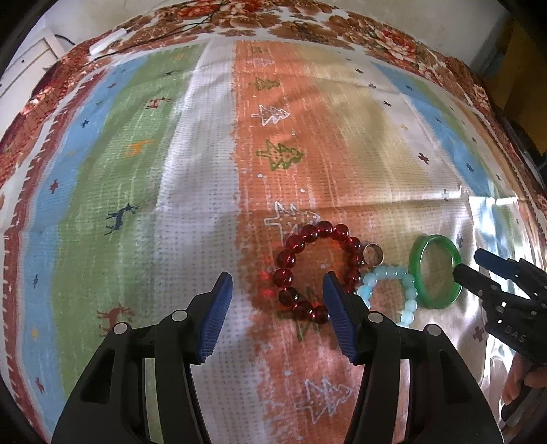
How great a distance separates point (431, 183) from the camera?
0.639ft

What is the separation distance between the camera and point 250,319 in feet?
0.412

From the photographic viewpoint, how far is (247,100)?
0.214 m

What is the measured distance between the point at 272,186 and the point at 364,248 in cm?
9.0

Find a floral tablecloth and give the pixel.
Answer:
(393,41)

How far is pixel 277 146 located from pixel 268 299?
135mm

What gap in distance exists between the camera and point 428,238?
16.3 centimetres

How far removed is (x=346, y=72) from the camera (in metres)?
0.286

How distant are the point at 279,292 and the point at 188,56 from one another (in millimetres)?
401

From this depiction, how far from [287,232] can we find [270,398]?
0.396 feet

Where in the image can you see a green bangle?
[416,272]

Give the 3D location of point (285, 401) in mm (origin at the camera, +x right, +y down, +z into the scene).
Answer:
(6, 116, 103)

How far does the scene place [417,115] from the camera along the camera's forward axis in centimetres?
26.7

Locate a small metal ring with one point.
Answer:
[373, 254]

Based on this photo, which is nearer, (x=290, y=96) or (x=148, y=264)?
(x=148, y=264)

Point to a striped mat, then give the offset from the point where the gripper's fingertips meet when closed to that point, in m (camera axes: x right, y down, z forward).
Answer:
(205, 171), offset (-0.060, -0.081, 0.035)

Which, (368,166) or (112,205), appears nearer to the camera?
(112,205)

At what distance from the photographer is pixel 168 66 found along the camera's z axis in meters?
0.243

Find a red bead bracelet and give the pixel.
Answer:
(285, 259)

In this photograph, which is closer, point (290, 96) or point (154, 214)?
point (154, 214)

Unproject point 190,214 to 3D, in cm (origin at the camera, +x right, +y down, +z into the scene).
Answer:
(-6.5, -0.8, 14.8)

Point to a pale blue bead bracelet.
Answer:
[409,294]

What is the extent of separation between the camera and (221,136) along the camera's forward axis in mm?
185
